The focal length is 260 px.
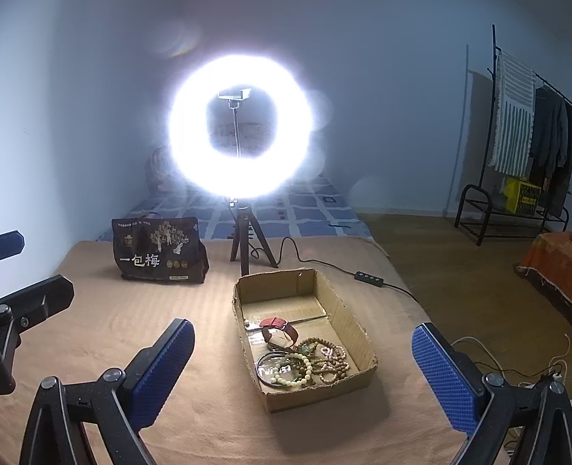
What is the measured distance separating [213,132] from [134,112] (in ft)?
2.768

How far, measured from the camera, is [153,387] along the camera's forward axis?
0.230 feet

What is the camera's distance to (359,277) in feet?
1.977

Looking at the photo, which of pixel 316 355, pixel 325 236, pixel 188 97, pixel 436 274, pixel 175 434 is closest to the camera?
pixel 175 434

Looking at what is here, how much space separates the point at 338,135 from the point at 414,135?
608 millimetres

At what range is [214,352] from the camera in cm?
39.8

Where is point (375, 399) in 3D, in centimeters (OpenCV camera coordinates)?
(12.9, 24.6, 31.4)

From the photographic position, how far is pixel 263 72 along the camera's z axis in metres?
0.418

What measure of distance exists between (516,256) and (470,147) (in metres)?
1.000

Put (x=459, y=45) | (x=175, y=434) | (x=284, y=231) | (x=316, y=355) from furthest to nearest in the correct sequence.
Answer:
(x=459, y=45)
(x=284, y=231)
(x=316, y=355)
(x=175, y=434)

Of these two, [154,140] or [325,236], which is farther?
[154,140]

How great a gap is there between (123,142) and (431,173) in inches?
82.92

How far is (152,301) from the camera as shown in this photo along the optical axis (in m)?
0.505

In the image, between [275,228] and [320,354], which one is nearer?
[320,354]

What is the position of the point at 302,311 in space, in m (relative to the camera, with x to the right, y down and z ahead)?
(0.030, 0.152, 0.491)

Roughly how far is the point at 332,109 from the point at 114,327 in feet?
5.669

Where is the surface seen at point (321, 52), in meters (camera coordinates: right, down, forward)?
(0.220, -1.219, 1.458)

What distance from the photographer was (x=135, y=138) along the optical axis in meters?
1.054

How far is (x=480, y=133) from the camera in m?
1.706

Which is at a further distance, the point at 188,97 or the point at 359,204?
the point at 359,204

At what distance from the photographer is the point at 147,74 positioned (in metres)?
1.043

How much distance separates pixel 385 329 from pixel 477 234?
1.657 meters

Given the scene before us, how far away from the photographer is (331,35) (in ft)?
4.602
